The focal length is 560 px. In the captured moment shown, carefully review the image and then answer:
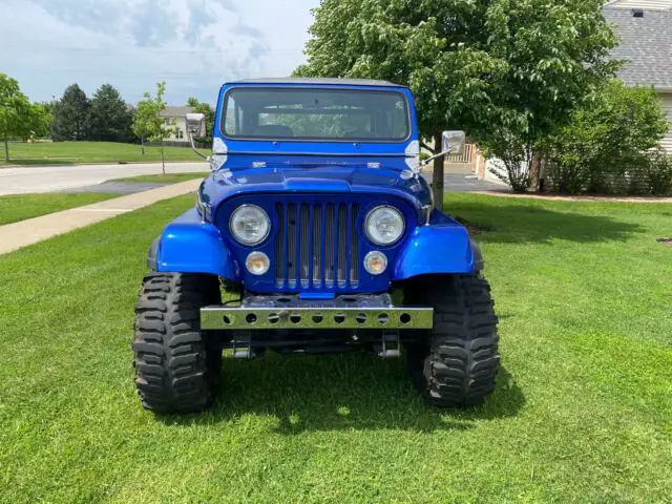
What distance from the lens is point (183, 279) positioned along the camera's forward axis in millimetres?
3096

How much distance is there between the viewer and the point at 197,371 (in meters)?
3.01

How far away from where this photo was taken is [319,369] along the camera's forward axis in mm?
3889

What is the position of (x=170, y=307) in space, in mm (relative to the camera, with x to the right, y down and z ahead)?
(-885, 295, 2998)

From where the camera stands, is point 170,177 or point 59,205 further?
point 170,177

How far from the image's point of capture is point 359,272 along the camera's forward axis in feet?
10.1

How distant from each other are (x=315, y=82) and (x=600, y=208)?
11700mm

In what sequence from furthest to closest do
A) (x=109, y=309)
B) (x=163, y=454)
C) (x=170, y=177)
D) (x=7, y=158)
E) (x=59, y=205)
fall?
(x=7, y=158) > (x=170, y=177) > (x=59, y=205) > (x=109, y=309) > (x=163, y=454)

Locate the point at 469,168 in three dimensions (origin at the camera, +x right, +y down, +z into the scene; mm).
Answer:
(6932, -4322, 29000)

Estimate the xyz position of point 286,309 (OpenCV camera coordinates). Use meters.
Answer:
(-0.24, 0.28, 2.72)

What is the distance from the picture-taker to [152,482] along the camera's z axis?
8.57 feet

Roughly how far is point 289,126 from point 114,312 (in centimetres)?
245

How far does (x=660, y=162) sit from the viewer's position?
53.8 ft

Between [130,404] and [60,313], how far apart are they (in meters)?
2.09

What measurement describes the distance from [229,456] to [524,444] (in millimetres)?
1545

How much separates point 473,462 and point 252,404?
132 cm

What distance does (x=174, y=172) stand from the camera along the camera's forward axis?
1006 inches

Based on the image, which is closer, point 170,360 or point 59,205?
point 170,360

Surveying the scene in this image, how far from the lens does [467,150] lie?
30469 mm

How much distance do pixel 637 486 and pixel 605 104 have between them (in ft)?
25.2

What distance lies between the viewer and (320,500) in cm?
252

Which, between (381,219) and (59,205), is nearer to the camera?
(381,219)

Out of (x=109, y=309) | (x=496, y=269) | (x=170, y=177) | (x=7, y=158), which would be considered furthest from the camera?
(x=7, y=158)
